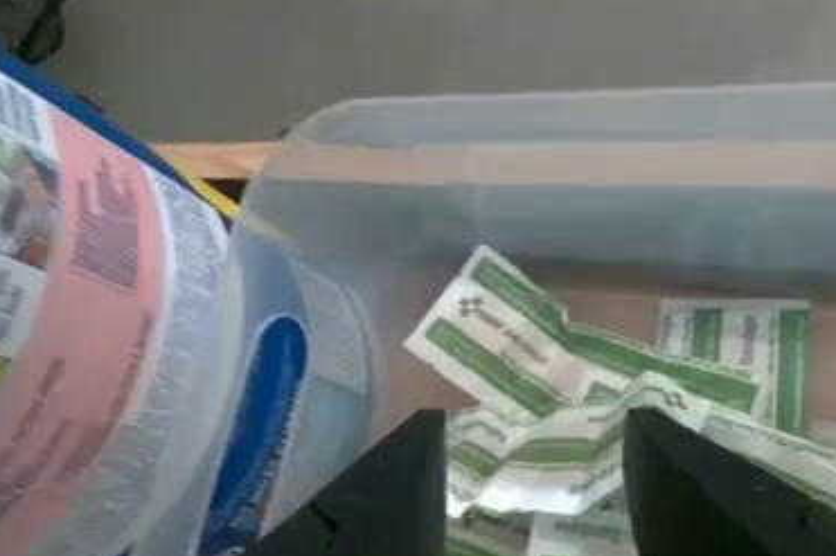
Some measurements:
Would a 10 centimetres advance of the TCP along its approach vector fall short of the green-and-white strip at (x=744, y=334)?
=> No.
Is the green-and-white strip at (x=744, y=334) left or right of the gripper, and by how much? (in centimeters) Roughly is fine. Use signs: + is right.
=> 5
